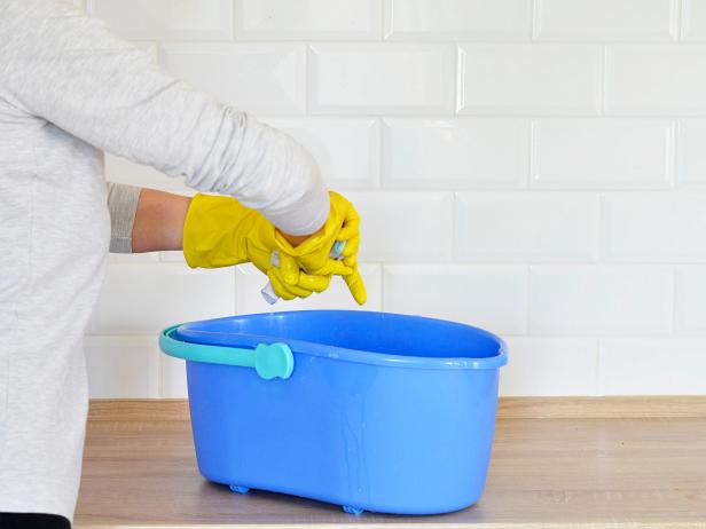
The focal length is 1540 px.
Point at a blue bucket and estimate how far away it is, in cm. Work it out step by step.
Pixel: (343, 407)
Edge pixels: (188, 383), (494, 424)
Size in pixels = sqrt((494 - 188)^2 + (424 - 383)^2) = 309 px
Real size ≈ 32.9 cm
Depth = focal length * real size / size in pixels = 1540 * 32.9 / 309 = 164.0 cm
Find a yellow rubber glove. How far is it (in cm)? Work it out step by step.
Pixel: (242, 244)
Edge pixels: (187, 212), (323, 290)
Size in pixels = sqrt((323 - 187)^2 + (290 - 212)^2) = 157 px
Real size ≈ 17.8 cm
Depth = focal length * real size / size in pixels = 1540 * 17.8 / 157 = 174.6 cm
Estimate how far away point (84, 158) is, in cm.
141.9
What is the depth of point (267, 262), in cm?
169.5
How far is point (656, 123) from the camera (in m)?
2.090
